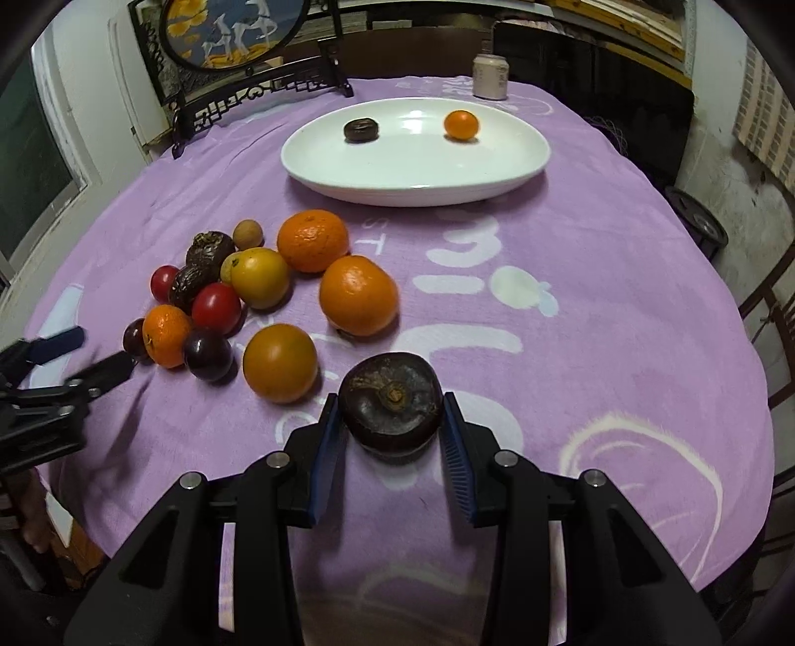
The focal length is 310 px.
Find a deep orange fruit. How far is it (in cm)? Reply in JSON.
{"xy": [280, 362], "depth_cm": 12.2}
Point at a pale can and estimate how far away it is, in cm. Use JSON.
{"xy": [490, 77], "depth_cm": 38.3}
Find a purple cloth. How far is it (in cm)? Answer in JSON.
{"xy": [620, 297], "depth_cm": 15.6}
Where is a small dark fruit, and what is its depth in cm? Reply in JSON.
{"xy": [360, 129], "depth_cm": 28.0}
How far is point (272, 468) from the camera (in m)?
0.070
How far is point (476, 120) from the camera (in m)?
0.260
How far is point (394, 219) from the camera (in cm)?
21.2
